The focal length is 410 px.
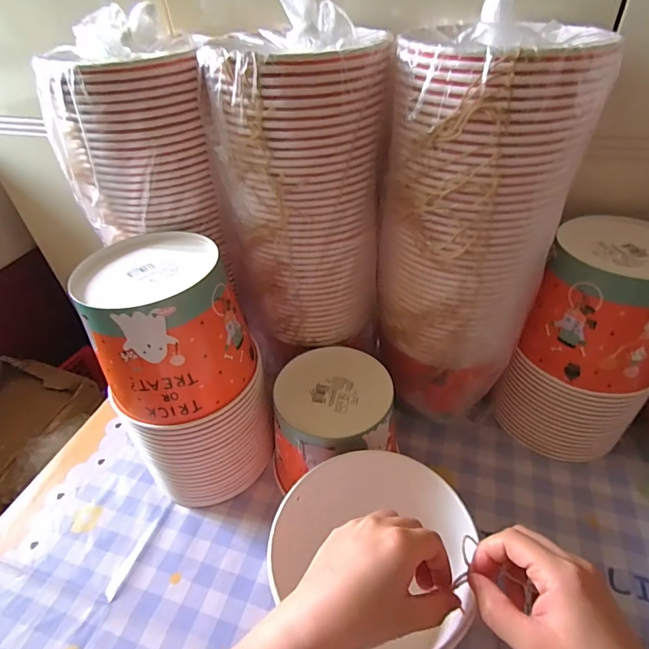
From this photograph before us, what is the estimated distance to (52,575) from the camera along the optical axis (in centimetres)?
44.4

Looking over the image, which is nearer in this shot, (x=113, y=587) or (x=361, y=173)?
(x=361, y=173)

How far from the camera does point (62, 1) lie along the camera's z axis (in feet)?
5.057

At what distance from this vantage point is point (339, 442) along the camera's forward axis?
0.411m

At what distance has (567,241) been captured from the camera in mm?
429

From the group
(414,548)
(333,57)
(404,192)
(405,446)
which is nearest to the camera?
(414,548)

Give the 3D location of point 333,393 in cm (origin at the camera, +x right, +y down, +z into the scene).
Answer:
(1.0, 7.6, 46.0)

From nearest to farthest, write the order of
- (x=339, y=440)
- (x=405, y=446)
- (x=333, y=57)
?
1. (x=333, y=57)
2. (x=339, y=440)
3. (x=405, y=446)

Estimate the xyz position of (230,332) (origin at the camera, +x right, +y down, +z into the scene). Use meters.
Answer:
(-0.091, 0.008, 0.398)

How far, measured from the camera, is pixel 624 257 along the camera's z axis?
0.417 m

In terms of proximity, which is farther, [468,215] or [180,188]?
[180,188]

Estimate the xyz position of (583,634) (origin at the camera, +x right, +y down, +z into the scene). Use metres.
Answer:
(0.141, 0.168, 0.224)

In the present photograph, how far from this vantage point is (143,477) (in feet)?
1.725

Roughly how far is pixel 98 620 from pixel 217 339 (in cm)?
30.8

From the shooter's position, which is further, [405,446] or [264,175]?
[405,446]

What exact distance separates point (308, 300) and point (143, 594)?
35.1 cm

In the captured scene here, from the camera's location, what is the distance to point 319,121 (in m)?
0.345

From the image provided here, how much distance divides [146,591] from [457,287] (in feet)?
1.454

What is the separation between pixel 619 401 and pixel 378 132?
0.379 metres

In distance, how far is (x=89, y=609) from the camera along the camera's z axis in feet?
1.367

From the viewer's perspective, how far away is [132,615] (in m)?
0.412

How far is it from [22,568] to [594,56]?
0.700 m

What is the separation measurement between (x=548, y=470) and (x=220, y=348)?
42.8 centimetres
